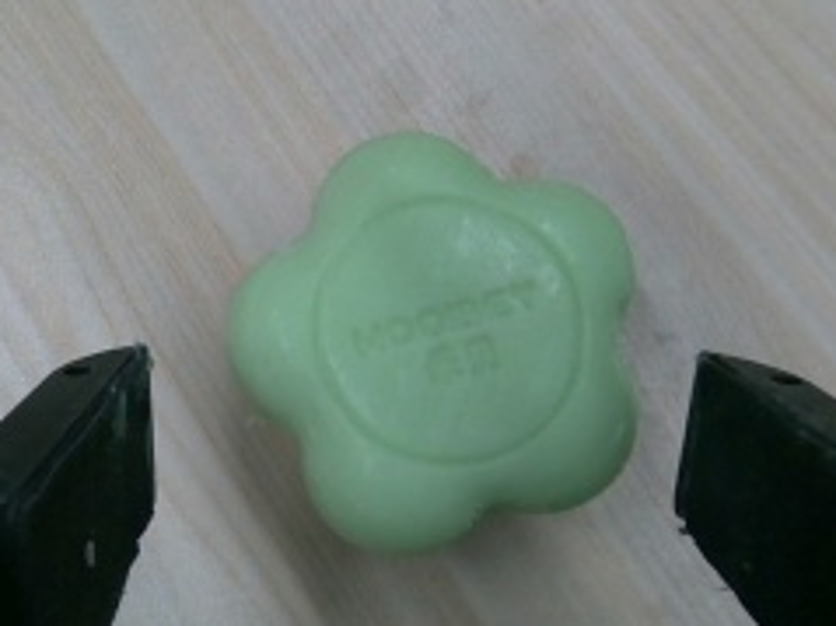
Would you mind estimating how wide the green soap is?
The real width of the green soap is roughly 60 millimeters.

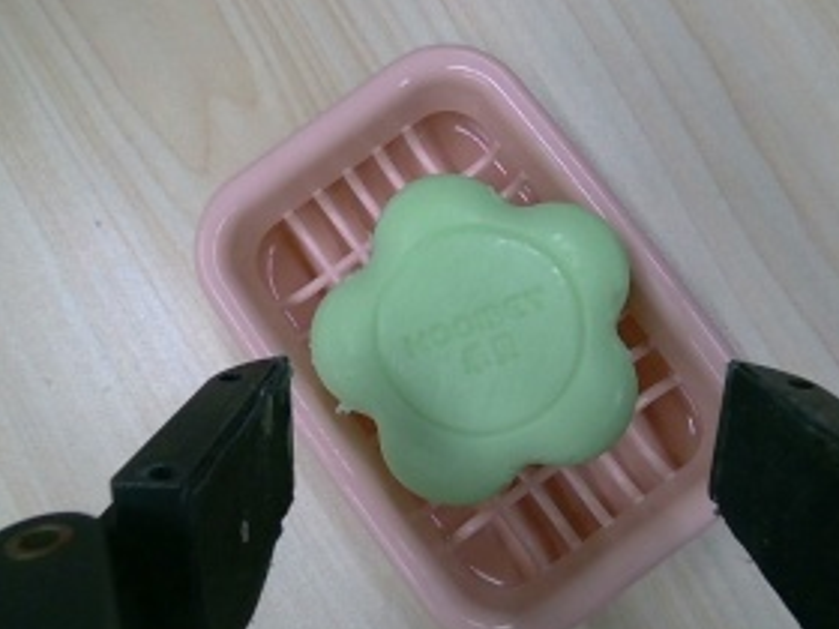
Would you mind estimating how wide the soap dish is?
The real width of the soap dish is roughly 85 millimeters.

